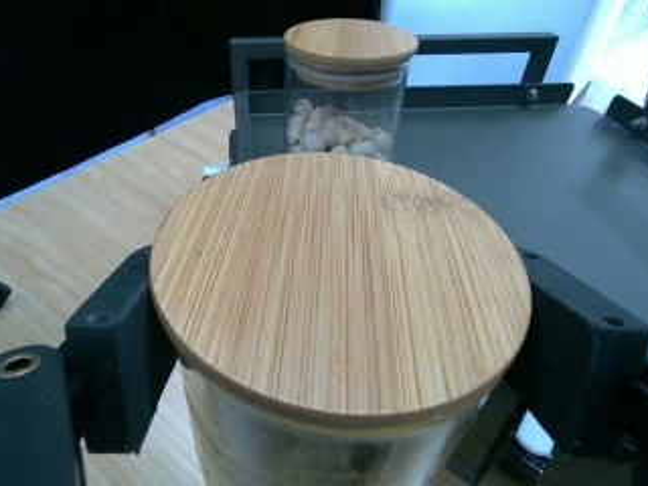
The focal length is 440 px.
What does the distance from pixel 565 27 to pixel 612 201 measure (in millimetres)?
1456

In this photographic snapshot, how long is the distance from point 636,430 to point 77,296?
1.262 ft

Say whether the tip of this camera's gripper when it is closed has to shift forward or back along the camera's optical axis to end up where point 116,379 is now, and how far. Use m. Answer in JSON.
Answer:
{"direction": "back", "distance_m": 0.048}

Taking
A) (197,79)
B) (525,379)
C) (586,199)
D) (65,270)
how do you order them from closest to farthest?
(525,379), (586,199), (65,270), (197,79)

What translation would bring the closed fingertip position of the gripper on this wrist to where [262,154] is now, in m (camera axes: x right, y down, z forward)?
(-0.042, -0.066, 0.184)

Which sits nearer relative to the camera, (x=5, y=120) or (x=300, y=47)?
(x=300, y=47)

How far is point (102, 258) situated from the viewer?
1.282 ft

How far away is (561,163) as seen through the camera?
31.0 cm

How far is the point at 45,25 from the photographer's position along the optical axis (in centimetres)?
98.1

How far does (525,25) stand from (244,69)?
1499mm

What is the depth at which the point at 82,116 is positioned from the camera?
114.7 centimetres

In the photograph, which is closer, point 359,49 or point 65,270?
point 359,49

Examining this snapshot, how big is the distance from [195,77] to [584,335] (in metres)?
1.471

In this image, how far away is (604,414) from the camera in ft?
0.236

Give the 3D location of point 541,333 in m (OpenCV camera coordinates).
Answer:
(0.038, 0.016, 0.079)

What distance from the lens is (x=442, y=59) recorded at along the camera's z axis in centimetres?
171.2

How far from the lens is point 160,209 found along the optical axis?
0.447 meters

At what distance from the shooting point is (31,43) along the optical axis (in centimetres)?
97.5

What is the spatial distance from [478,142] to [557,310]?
27.4 cm

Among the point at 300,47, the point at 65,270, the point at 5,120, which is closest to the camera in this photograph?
the point at 300,47

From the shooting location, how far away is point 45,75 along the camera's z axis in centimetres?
103.0

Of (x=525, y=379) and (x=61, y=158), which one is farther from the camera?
(x=61, y=158)

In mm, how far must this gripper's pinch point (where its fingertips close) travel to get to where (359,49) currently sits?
136

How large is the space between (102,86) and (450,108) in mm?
1101

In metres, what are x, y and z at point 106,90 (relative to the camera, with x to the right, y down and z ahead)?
(-0.599, -0.420, 1.161)

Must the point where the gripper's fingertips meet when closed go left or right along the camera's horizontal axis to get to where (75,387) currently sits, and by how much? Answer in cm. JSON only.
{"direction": "left", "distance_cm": 3.7}

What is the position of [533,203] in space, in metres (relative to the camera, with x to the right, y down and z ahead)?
(0.124, -0.024, 0.272)
